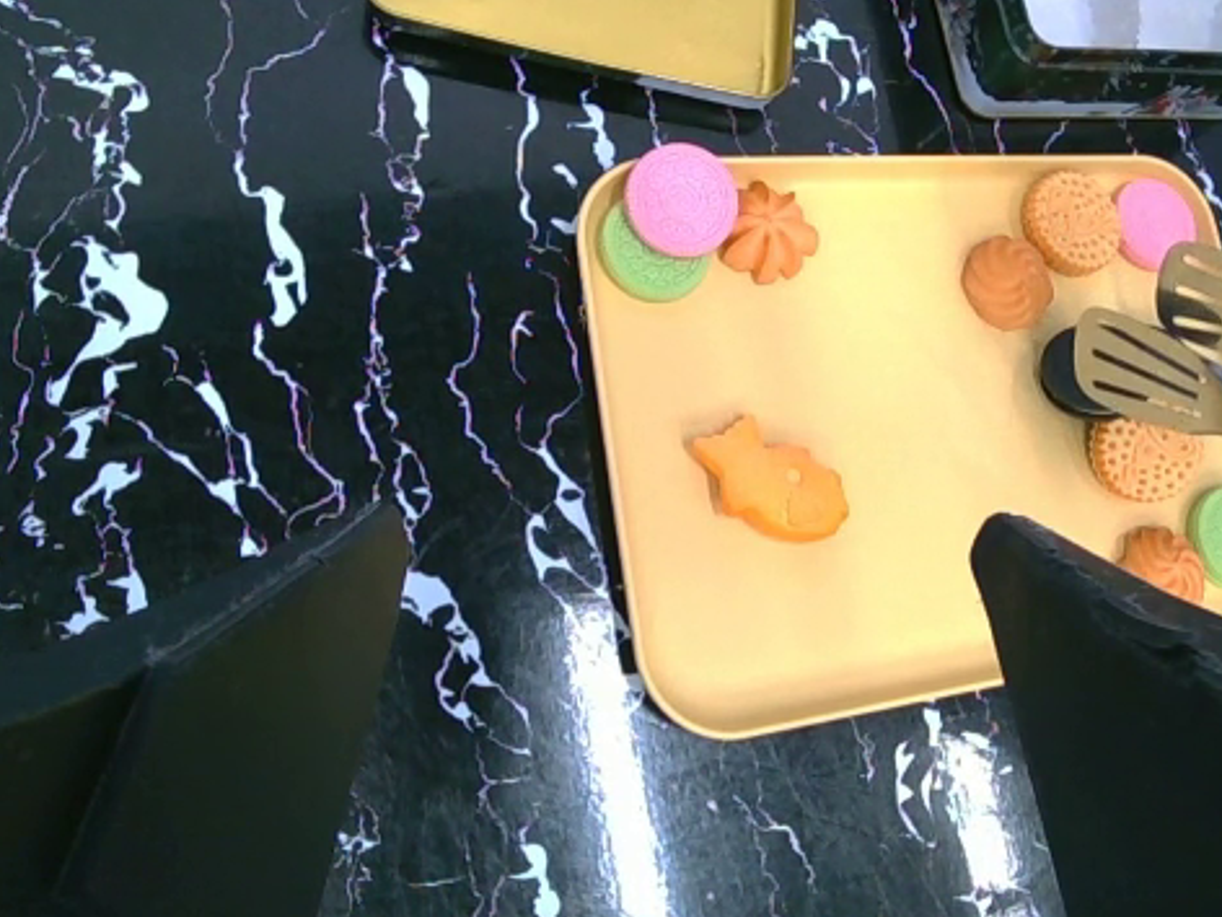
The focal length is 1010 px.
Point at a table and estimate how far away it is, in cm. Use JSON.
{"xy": [185, 247], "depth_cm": 34.9}
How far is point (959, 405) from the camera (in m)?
0.422
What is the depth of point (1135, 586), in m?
0.114
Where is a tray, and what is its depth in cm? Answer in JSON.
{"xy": [910, 454], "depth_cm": 41.0}
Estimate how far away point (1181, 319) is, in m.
0.382
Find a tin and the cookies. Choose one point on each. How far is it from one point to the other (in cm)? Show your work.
Tin: pixel (1117, 91), depth ≈ 45.3 cm
Cookies: pixel (770, 480), depth ≈ 37.4 cm
Difference across the image ≈ 23.4 cm
Depth difference = 45.3 − 37.4 = 7.9 cm
Straight-line distance = √(difference across the image² + depth difference²) = √(23.4² + 7.9²) = 24.7 cm
